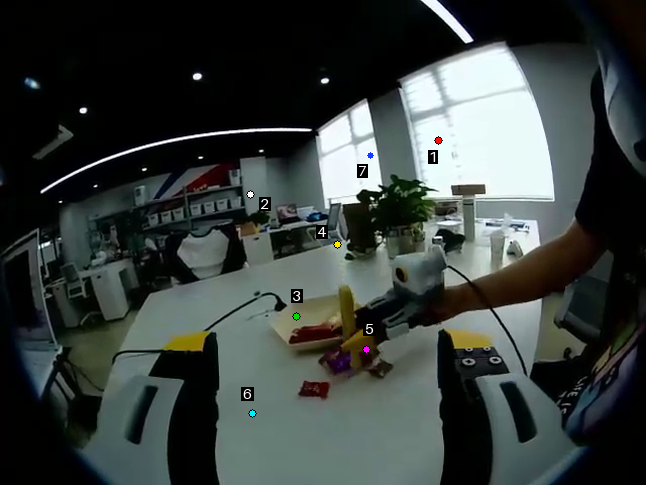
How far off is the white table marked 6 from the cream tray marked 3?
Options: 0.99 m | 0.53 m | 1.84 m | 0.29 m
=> 0.29 m
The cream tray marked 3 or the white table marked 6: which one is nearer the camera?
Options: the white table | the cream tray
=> the white table
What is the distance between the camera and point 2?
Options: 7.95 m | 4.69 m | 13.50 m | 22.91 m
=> 4.69 m
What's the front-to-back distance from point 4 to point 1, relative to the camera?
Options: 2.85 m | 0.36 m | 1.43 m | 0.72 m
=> 0.72 m
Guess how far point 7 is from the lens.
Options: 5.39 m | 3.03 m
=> 3.03 m
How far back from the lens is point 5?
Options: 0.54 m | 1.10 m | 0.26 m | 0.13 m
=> 0.26 m
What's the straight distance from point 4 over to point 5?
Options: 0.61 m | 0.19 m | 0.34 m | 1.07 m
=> 1.07 m
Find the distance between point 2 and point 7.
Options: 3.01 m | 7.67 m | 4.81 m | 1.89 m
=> 3.01 m
